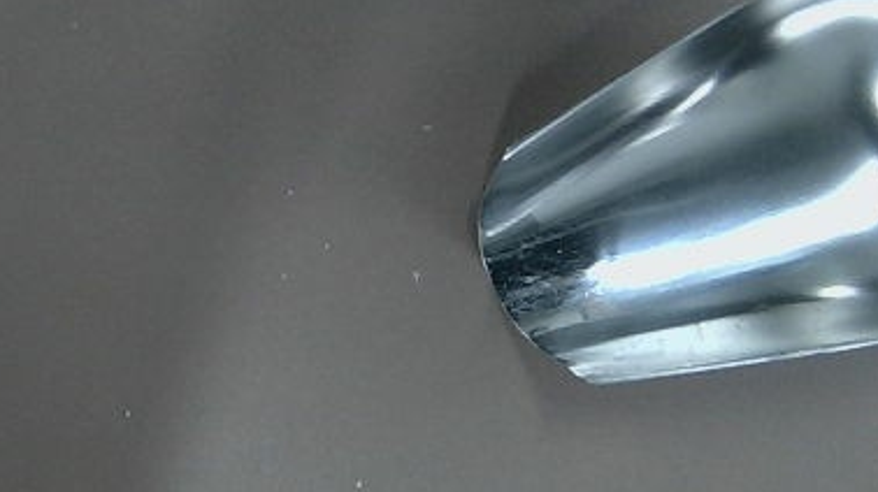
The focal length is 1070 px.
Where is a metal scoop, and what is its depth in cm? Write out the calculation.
Location: (811, 179)
Edges: (741, 7), (793, 355)
Size in the image = √((793 - 741)² + (355 - 7)²) = 352 px
Actual size ≈ 9.7 cm
Distance = focal length × actual size / size in the image = 1070 × 9.7 / 352 = 29.5 cm
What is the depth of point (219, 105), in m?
0.31
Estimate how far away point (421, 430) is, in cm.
31.4
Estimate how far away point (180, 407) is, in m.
0.31
